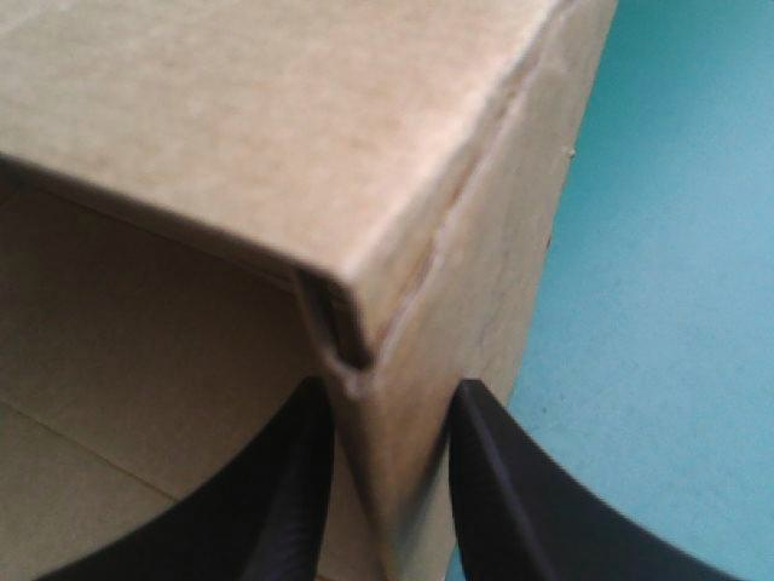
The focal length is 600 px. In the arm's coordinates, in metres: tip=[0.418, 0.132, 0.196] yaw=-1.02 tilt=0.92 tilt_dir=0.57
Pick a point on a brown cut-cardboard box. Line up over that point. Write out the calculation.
Brown cut-cardboard box: pixel (259, 196)
Where the gripper would land: (392, 419)
Error right in the picture ≈ -0.014 m
Error up in the picture ≈ 0.003 m
Picture right, in the arm's axes = (cos(yaw), sin(yaw)) = (cos(-1.02), sin(-1.02)) = (0.523, -0.852)
Picture up, in the arm's axes = (-sin(yaw), cos(yaw)) = (0.852, 0.523)
Move = error right × picture right + error up × picture up = -0.014 × (0.523, -0.852) + 0.003 × (0.852, 0.523) = (-0.005, 0.013) m
Goal = tip + move = (0.418, 0.132) + (-0.005, 0.013) = (0.413, 0.145) m
Length of the move = √((-0.005)² + 0.013²) = 0.014 m
Lined up already (within 0.02 m)? 0.014 < 0.02, so yes
